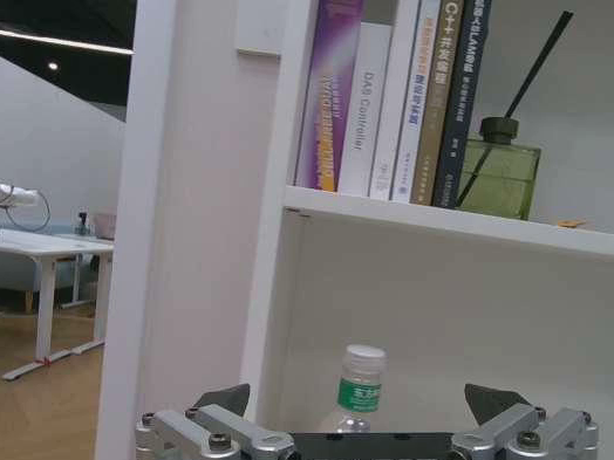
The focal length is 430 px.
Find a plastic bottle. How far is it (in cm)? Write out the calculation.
Location: (360, 386)
Opposite edges: (338, 386), (378, 399)
Size in pixels = sqrt((378 - 338)^2 + (399 - 386)^2) = 42 px
Actual size ≈ 3.8 cm
Distance from the camera = focal length * actual size / size in pixels = 430 * 3.8 / 42 = 38.9 cm
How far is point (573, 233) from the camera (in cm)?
35.3
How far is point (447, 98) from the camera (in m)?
0.39
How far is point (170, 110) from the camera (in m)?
0.56
